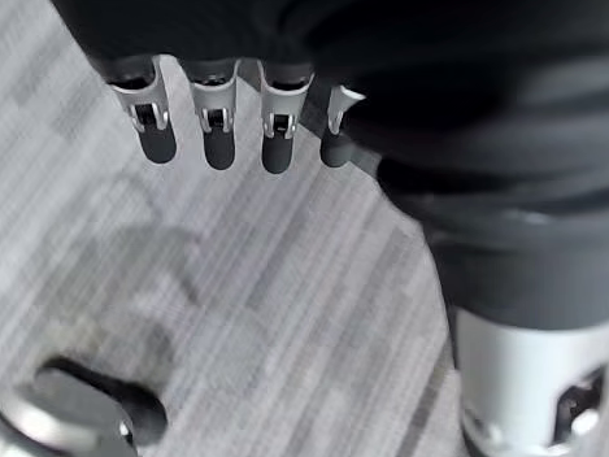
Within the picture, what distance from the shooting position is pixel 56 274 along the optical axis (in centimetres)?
54.0

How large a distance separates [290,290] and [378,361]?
8.31 inches

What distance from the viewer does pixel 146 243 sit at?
22.89 inches

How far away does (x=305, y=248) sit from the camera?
67.3 centimetres

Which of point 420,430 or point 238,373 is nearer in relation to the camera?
point 238,373

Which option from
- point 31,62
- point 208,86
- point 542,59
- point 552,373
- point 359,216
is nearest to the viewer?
point 542,59

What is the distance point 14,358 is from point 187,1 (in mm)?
619

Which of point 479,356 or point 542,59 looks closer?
point 542,59

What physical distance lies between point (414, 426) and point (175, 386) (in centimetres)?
43.7

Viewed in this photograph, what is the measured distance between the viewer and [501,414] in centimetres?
8.9

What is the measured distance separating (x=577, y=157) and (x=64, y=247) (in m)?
0.61

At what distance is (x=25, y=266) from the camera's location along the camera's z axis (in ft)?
1.73

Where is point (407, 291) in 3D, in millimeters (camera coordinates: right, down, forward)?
(182, 114, 746)

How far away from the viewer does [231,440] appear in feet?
2.06

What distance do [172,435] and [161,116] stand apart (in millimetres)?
571

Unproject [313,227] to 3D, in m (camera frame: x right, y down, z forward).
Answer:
(0.014, -0.001, 0.679)

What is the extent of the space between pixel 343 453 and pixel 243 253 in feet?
1.26

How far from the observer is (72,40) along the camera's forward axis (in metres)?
0.54

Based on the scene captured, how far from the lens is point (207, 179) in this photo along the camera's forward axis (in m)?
0.61

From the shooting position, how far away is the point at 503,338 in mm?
77

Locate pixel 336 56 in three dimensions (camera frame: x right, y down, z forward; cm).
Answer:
(0.5, -2.8, 6.6)

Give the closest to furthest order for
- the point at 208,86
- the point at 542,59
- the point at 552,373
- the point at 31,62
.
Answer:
the point at 542,59 < the point at 552,373 < the point at 208,86 < the point at 31,62
